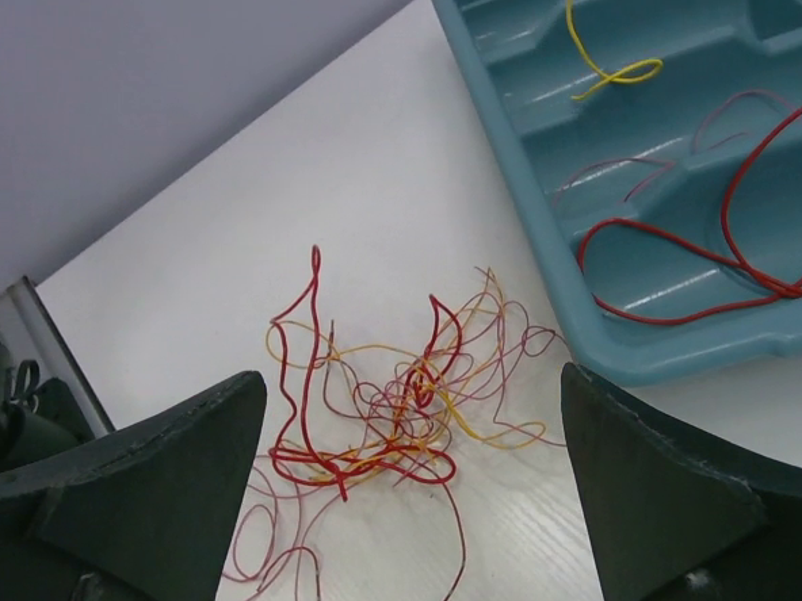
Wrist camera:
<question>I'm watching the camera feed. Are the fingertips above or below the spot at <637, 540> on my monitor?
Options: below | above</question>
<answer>above</answer>
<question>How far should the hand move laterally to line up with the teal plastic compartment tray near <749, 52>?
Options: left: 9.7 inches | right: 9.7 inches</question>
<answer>right: 9.7 inches</answer>
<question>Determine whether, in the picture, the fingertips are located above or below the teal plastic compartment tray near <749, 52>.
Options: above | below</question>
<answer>below</answer>
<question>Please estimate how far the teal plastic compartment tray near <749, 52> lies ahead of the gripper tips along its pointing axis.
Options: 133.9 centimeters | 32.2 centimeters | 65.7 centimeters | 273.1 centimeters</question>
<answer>32.2 centimeters</answer>
